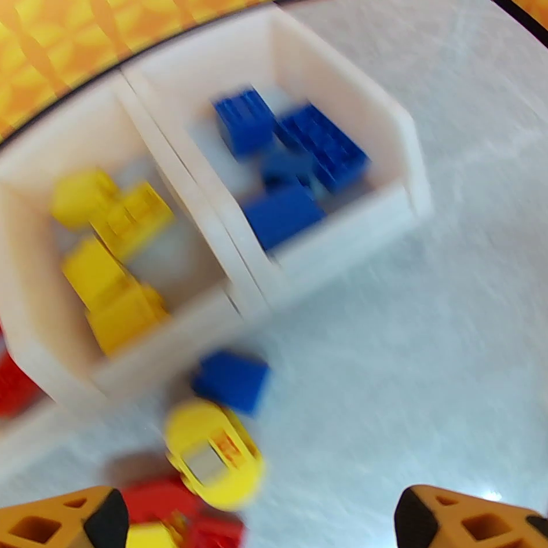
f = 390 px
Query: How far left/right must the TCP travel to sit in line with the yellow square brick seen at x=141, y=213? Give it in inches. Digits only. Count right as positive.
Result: -2.3
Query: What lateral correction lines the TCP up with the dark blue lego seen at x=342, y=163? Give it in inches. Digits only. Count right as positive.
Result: 2.8
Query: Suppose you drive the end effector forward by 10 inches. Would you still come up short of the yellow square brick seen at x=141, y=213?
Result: No.
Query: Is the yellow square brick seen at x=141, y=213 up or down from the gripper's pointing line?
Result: up
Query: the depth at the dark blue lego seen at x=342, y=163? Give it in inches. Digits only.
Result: 9.2
